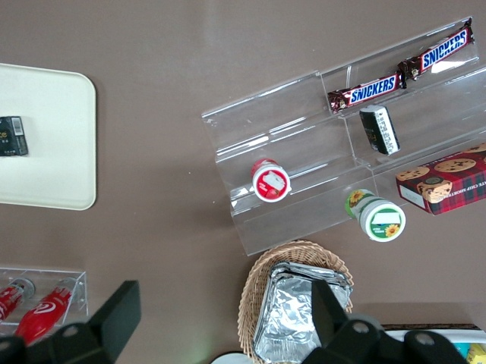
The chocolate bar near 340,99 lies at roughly 49 cm from the camera.
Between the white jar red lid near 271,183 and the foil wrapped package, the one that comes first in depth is the white jar red lid.
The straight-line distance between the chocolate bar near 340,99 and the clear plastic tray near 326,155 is 12 cm.
